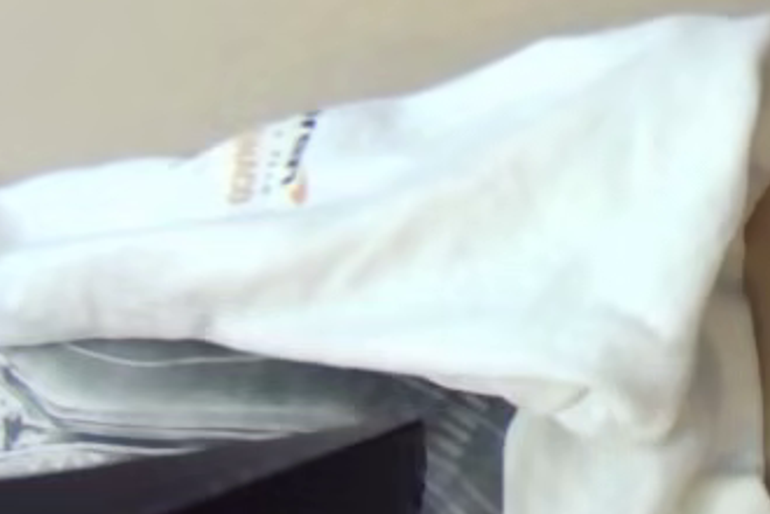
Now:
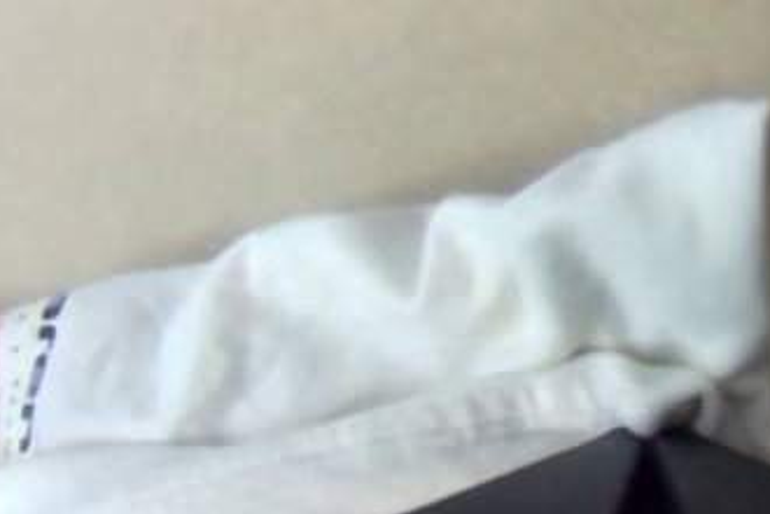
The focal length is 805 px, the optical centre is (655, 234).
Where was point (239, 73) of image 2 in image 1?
[469, 14]
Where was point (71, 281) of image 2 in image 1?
[312, 122]
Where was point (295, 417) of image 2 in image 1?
[504, 159]
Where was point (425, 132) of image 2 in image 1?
hidden
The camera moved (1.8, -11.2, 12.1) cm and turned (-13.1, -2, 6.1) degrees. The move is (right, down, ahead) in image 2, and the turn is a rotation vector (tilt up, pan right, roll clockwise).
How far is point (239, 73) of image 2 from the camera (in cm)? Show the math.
Same point in image 1: (469, 14)
Lens distortion: too large to triangulate
Estimated depth ≈ 16.3 cm
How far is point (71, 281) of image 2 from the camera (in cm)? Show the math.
Same point in image 1: (312, 122)
Lens distortion: too large to triangulate
Estimated depth ≈ 17.2 cm
